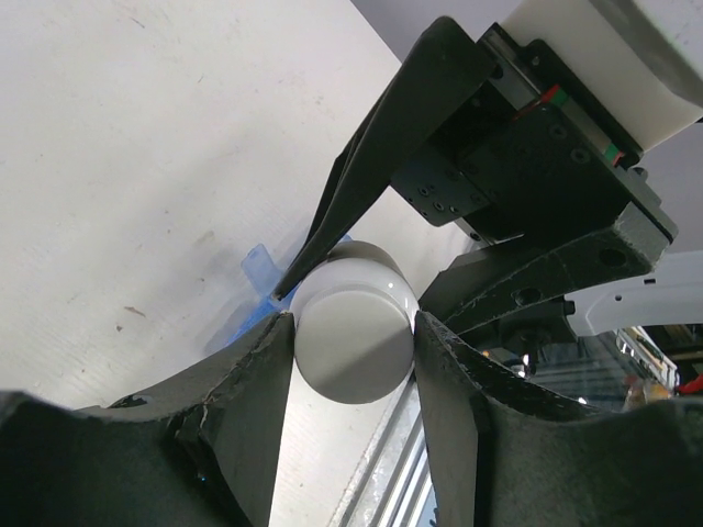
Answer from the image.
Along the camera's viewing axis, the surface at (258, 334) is 0.116 meters out.
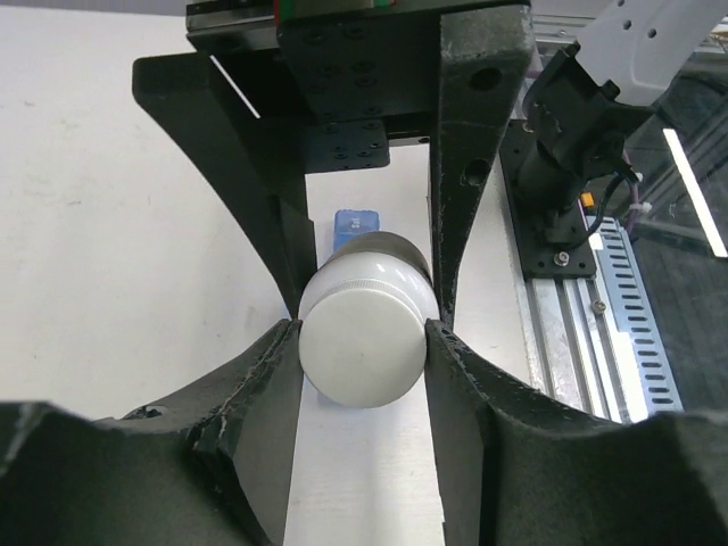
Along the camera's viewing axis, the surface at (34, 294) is 0.373 meters out.
